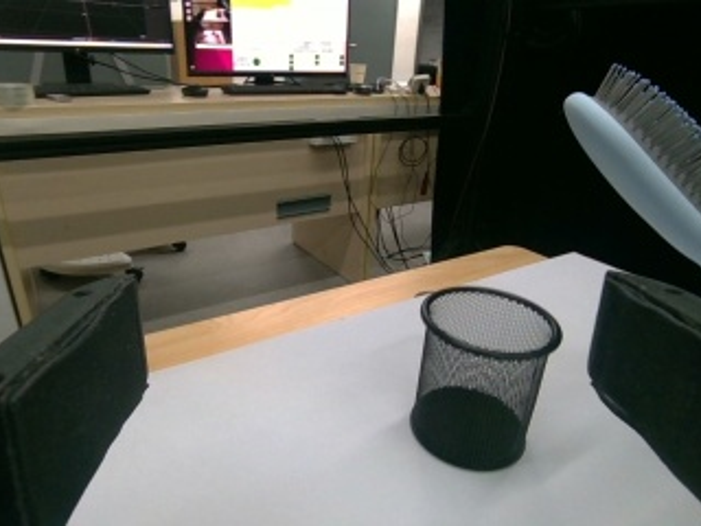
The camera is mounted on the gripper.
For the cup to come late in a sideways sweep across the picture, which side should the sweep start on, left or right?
left

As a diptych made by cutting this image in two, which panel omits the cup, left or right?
left

